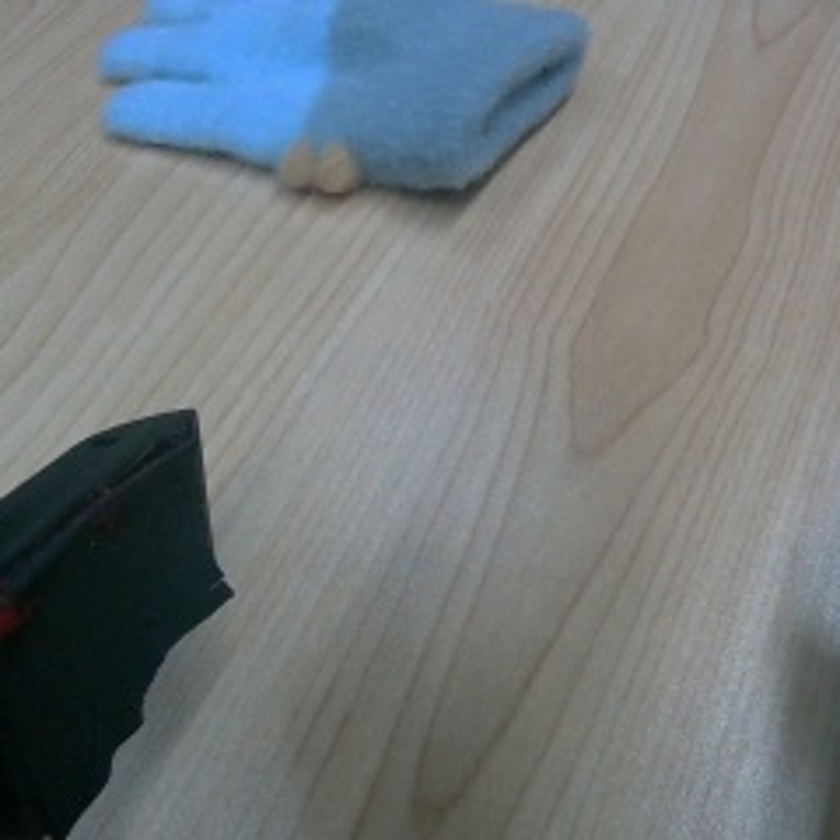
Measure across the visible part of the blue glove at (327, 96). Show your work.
Real span ~ 11.3 cm
Opposite edges: (113, 96), (565, 96)
Apparent span = 565 - 113 = 452 px
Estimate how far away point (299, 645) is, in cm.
11.3
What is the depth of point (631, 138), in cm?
17.3
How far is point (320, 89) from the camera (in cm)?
17.4
